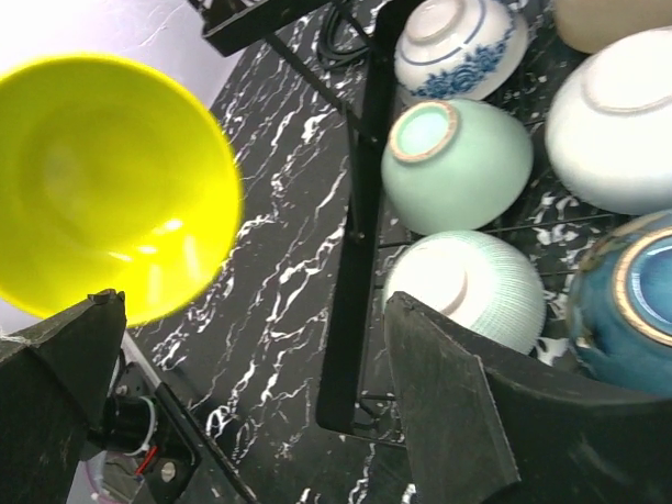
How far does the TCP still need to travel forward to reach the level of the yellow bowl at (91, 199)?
79mm.
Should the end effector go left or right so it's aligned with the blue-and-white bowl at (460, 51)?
Right.
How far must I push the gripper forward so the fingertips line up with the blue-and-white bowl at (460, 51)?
284mm.
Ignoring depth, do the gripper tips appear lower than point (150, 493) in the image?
No.
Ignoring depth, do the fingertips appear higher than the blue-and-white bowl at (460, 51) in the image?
No.
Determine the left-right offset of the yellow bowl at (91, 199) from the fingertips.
Left 78mm.
